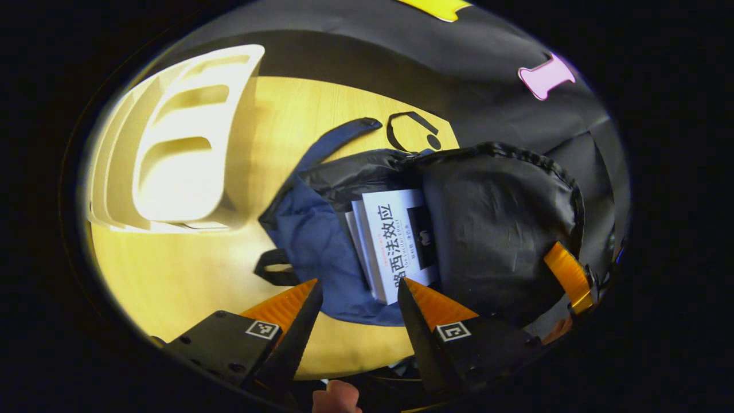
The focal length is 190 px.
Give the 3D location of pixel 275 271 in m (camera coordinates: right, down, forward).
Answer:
(-0.133, 0.104, 0.227)

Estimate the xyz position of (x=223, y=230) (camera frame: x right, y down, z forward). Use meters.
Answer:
(-0.219, 0.039, 0.214)

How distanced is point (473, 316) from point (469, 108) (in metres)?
0.54

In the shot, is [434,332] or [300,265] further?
[300,265]

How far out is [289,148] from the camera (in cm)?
28.2

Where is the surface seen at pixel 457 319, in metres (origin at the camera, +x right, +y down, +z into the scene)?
(0.050, 0.070, 0.074)

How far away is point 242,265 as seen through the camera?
218 millimetres

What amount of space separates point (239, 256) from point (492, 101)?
67.8 centimetres

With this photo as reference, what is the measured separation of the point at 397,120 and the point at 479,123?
250mm

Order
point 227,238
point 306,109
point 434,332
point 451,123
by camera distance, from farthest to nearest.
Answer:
point 451,123
point 306,109
point 227,238
point 434,332

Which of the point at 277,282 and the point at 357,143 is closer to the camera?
the point at 277,282

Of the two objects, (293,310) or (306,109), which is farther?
(306,109)

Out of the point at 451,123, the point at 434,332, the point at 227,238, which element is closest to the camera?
the point at 434,332

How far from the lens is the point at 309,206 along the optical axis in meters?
0.24

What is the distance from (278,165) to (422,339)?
309mm

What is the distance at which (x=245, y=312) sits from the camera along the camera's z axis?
0.07 meters

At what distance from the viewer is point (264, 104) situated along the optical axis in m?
0.27

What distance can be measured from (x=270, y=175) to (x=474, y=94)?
52.5 cm

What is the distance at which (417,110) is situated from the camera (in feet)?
1.43

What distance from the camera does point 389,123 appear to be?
39.7 cm

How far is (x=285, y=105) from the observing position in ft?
0.96

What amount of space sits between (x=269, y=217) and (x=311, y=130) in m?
0.20

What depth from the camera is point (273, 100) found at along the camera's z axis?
28.2 cm
